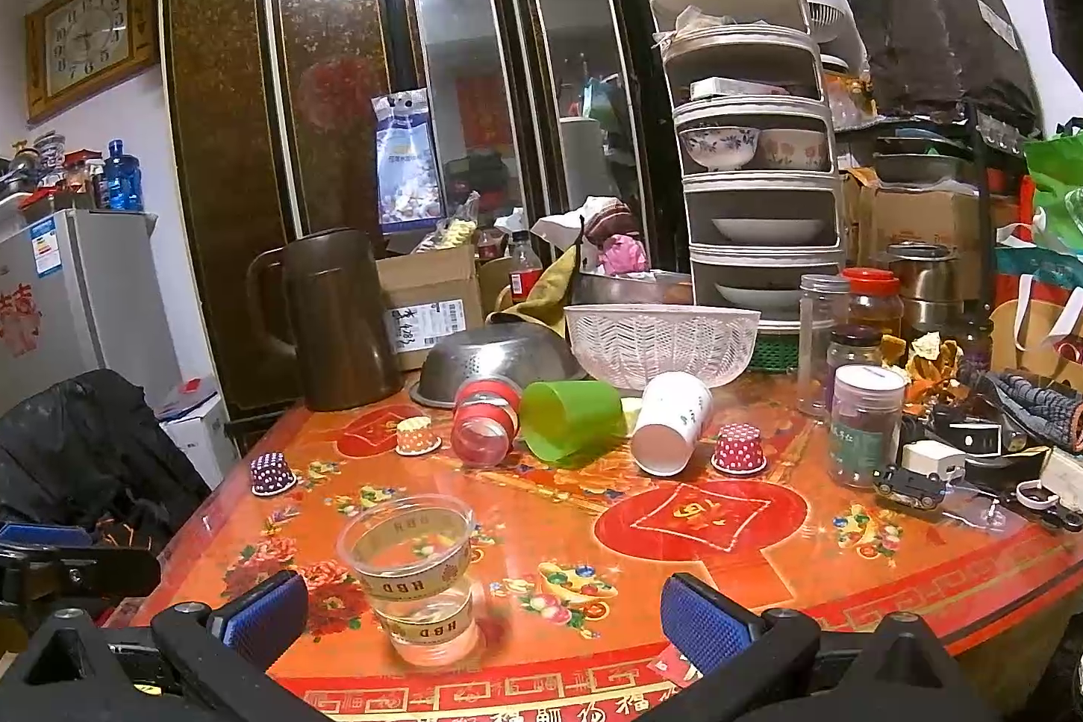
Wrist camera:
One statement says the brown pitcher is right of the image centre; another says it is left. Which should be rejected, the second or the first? the first
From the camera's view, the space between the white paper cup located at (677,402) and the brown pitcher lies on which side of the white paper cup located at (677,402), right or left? left
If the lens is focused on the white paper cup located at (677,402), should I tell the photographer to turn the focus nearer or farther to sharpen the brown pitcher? farther
